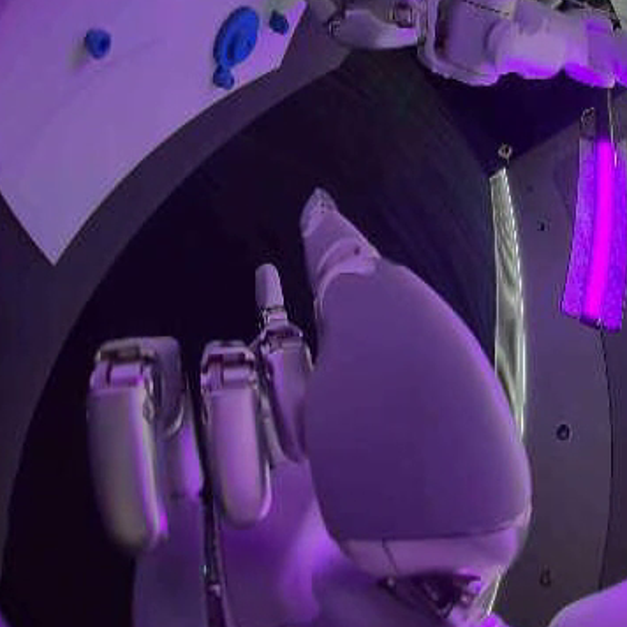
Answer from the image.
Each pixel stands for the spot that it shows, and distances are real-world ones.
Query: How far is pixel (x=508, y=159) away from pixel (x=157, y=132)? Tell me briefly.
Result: approx 115.4 inches
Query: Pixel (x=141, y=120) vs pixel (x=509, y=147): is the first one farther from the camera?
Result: No.
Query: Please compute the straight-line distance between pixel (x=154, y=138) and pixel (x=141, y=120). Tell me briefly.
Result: I get 1.4 inches.
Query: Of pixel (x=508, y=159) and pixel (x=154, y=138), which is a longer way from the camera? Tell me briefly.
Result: The farther one is pixel (x=508, y=159).
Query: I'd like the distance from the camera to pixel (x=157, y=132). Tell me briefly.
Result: It's roughly 8.0 inches from the lens.
